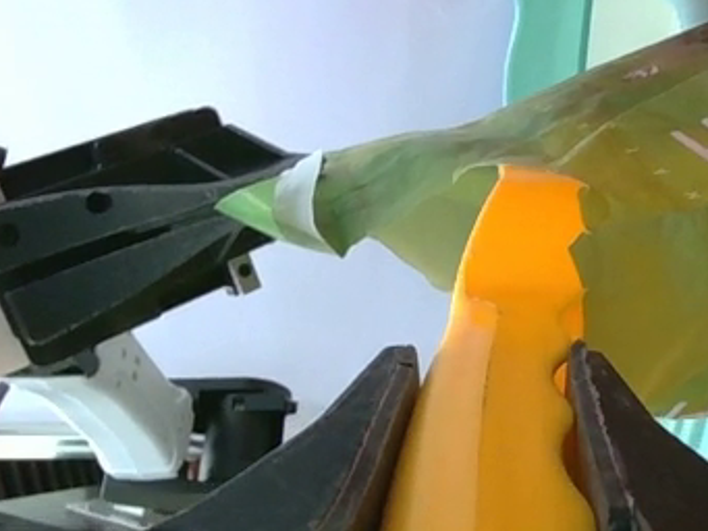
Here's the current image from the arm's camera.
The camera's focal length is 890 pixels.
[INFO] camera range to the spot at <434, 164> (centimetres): 23.6
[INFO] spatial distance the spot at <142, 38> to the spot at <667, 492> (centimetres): 85.5
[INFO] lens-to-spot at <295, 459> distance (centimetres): 9.6
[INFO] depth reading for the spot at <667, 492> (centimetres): 8.1
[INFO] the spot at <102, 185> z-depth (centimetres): 35.5
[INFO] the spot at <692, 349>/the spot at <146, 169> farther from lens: spot at <146, 169>
